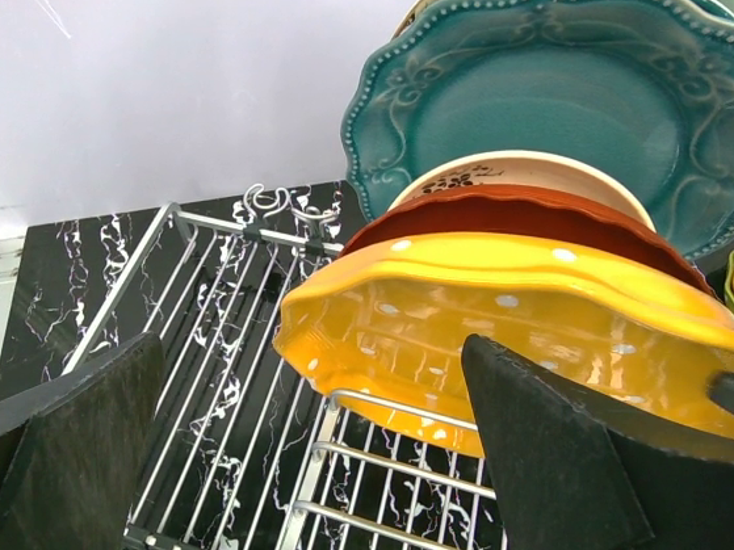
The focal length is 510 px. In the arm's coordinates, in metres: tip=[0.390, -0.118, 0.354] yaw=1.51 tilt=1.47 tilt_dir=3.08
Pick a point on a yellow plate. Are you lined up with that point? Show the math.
Yellow plate: pixel (378, 324)
Spot straight below the gripper: (339, 537)
Gap right in the image ≈ 0.023 m
Gap up in the image ≈ 0.040 m
Image right, in the arm's axes = (cos(yaw), sin(yaw)) = (cos(1.51), sin(1.51)) = (0.061, 0.998)
Image up, in the arm's axes = (-sin(yaw), cos(yaw)) = (-0.998, 0.061)
Move = gap right × image right + gap up × image up = 0.023 × (0.061, 0.998) + 0.040 × (-0.998, 0.061) = (-0.039, 0.025) m
New position = tip + move = (0.390, -0.118) + (-0.039, 0.025) = (0.351, -0.093) m
Distance to move = √((-0.039)² + 0.025²) = 0.046 m
Lined up (within 0.02 m)? 0.046 ≥ 0.02, so no
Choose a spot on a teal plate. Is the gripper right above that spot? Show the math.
Teal plate: pixel (612, 75)
Spot straight below the gripper: (339, 537)
Gap right in the image ≈ 0.127 m
Gap up in the image ≈ 0.132 m
Image right, in the arm's axes = (cos(yaw), sin(yaw)) = (cos(1.51), sin(1.51)) = (0.061, 0.998)
Image up, in the arm's axes = (-sin(yaw), cos(yaw)) = (-0.998, 0.061)
Move = gap right × image right + gap up × image up = 0.127 × (0.061, 0.998) + 0.132 × (-0.998, 0.061) = (-0.124, 0.135) m
New position = tip + move = (0.390, -0.118) + (-0.124, 0.135) = (0.266, 0.017) m
Distance to move = √((-0.124)² + 0.135²) = 0.183 m
Lined up (within 0.02 m)? 0.183 ≥ 0.02, so no
